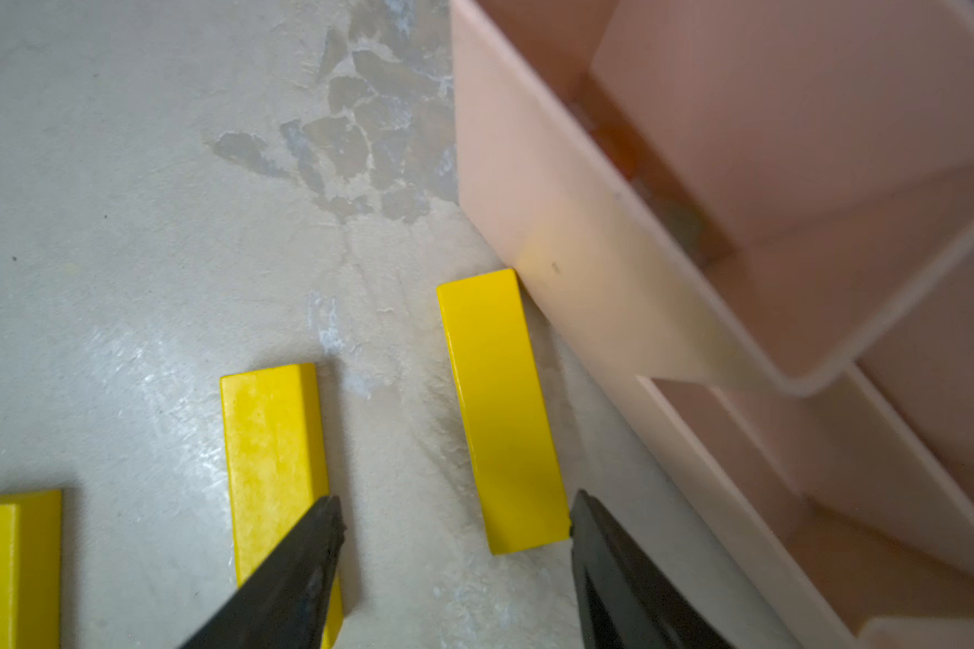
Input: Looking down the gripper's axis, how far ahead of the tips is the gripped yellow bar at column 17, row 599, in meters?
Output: ~0.009m.
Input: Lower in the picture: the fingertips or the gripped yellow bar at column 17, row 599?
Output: The gripped yellow bar at column 17, row 599.
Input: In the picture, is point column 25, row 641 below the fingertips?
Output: Yes.
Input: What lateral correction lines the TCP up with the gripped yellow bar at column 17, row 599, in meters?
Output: Left 0.152m.
